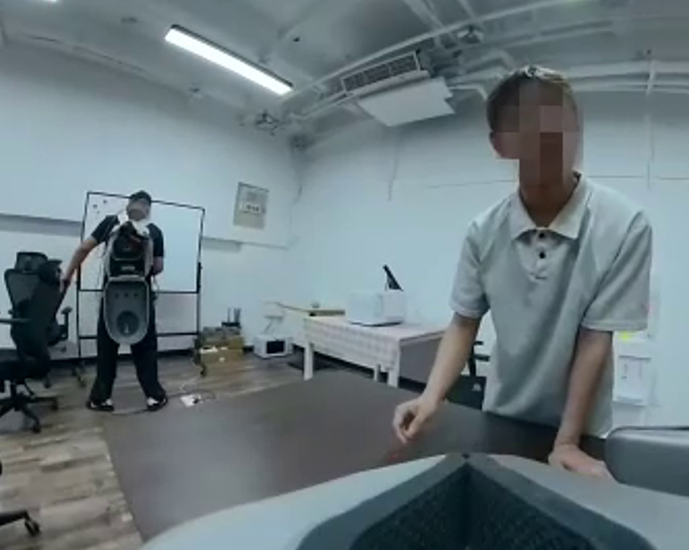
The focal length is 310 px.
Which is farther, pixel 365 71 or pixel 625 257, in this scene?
pixel 365 71

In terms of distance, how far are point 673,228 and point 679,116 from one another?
3.182 ft

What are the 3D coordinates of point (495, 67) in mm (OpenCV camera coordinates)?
(1046, -1680, 2027)

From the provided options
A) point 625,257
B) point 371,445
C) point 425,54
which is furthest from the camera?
point 425,54

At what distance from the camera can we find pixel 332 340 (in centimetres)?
249.3

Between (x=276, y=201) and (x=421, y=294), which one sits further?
(x=276, y=201)

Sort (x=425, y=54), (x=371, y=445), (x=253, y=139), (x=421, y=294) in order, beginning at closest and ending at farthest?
1. (x=371, y=445)
2. (x=425, y=54)
3. (x=421, y=294)
4. (x=253, y=139)

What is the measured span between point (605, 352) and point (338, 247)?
3.514m

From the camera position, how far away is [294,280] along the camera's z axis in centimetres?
449.4

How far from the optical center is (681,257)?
1.337 metres

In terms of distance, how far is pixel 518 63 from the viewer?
2161mm

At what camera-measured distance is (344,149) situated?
4.054 metres

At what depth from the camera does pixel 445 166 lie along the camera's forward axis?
2943 mm

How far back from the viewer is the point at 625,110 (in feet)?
5.579

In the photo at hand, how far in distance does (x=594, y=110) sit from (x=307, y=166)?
368.6 centimetres

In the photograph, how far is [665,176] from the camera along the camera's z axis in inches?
57.46

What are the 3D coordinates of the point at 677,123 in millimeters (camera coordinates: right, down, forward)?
(2394, -1307, 1380)

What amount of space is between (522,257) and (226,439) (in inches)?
30.57

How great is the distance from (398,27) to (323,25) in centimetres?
68.7

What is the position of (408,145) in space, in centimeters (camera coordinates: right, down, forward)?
(63.7, -143.4, 331.1)

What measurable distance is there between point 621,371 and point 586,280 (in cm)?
173.1

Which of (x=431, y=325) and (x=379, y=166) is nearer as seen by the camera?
(x=431, y=325)

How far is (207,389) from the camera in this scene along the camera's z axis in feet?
9.300
